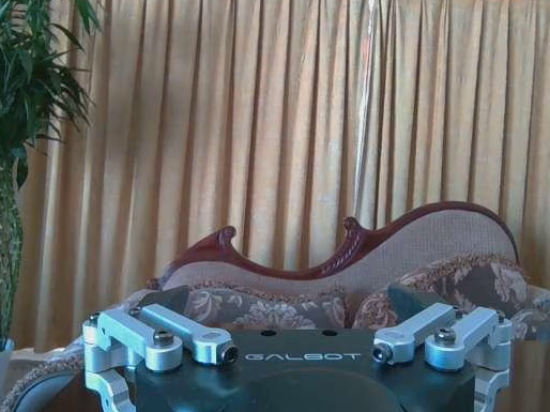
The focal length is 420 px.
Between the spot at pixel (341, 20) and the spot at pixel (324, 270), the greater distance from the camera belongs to the spot at pixel (341, 20).
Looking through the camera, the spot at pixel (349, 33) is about 245 cm away.
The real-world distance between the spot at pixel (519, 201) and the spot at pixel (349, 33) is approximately 145 cm.
